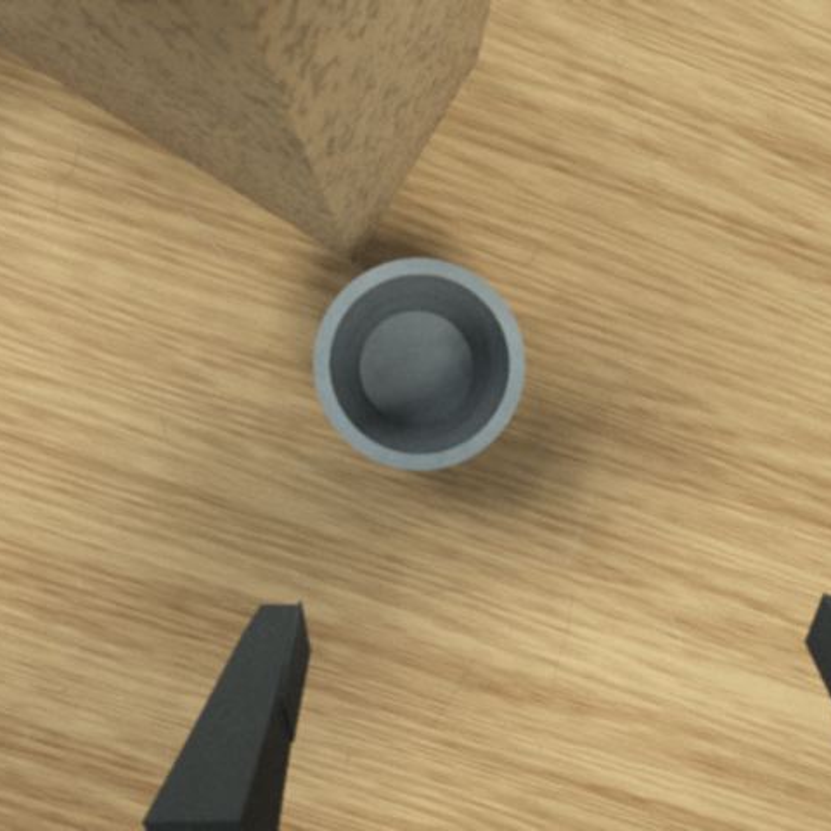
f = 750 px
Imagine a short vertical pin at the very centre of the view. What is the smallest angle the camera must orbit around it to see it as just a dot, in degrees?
3
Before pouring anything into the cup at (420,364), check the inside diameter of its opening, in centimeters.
5.3
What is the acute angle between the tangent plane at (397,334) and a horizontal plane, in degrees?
0
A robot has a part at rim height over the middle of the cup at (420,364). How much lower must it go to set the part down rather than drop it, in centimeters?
6.2
